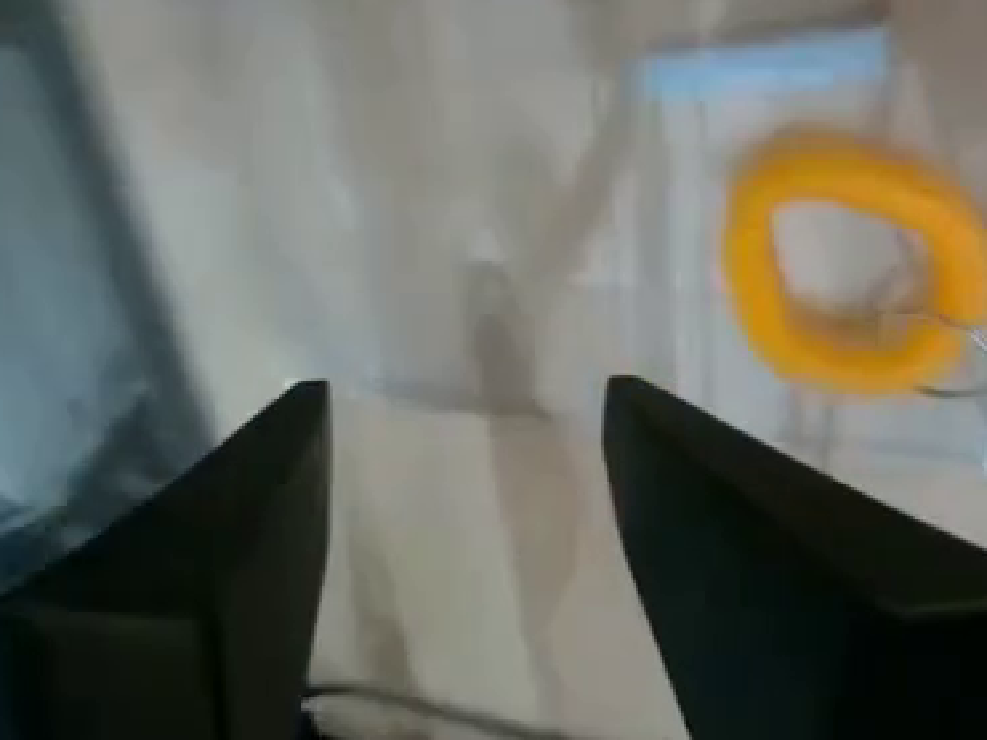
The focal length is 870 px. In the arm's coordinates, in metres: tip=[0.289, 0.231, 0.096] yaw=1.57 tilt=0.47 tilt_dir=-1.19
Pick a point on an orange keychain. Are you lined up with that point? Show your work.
Orange keychain: at (860, 358)
Going straight down, the gripper lands at: (647, 157)
Offset right in the image ≈ 0.051 m
Offset up in the image ≈ -0.037 m
Image right, in the arm's axes = (cos(yaw), sin(yaw)) = (cos(1.57), sin(1.57)) = (0.001, 1.000)
Image up, in the arm's axes = (-sin(yaw), cos(yaw)) = (-1.000, 0.001)
Move = offset right * image right + offset up * image up = 0.051 * (0.001, 1.000) + (-0.037) * (-1.000, 0.001) = (0.037, 0.051) m
Goal = tip + move = (0.289, 0.231) + (0.037, 0.051) = (0.326, 0.282) m
Distance to move = sqrt(0.037^2 + 0.051^2) = 0.063 m
Lined up (within 0.02 m)? 0.063 >= 0.02, so no
